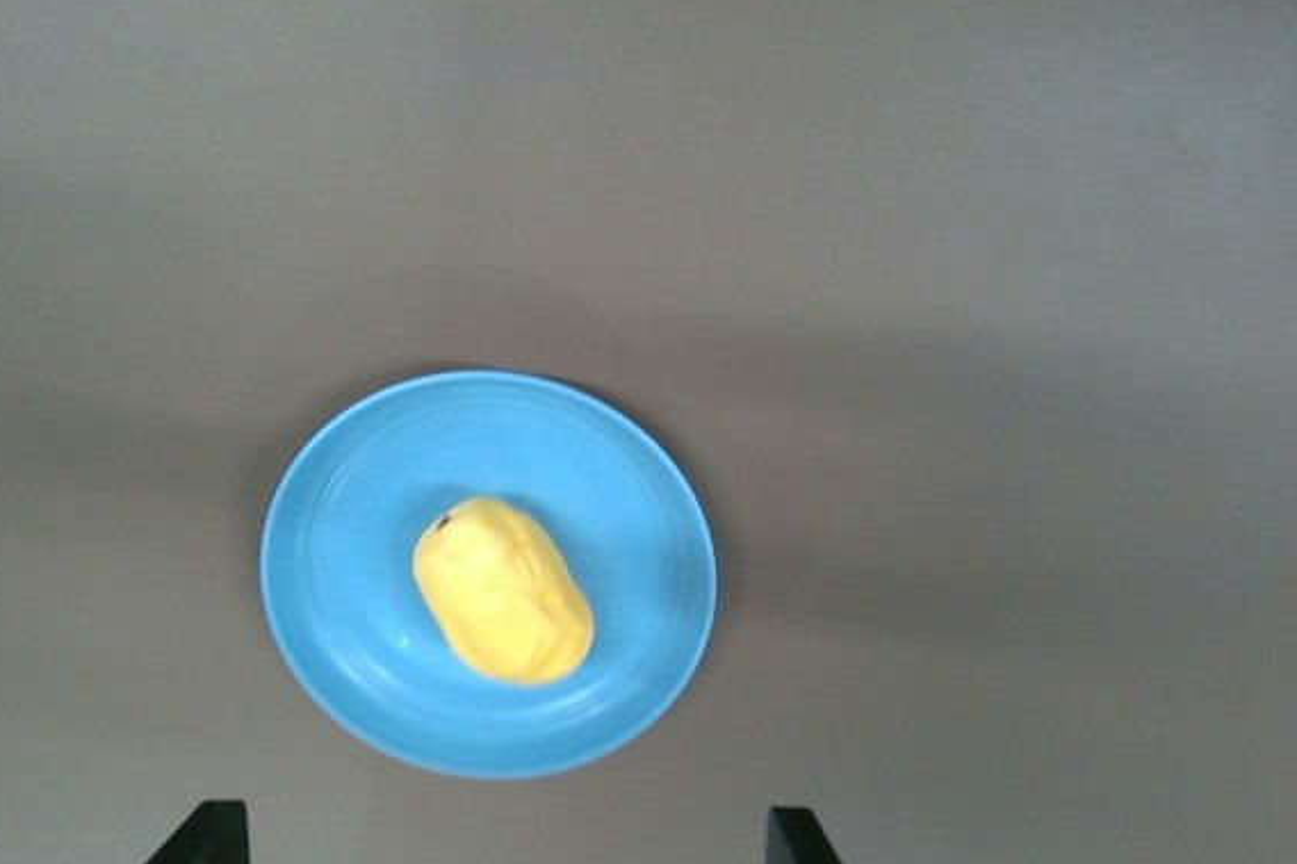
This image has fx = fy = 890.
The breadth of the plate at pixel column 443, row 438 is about 198 mm.
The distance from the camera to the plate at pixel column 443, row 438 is 379 mm.
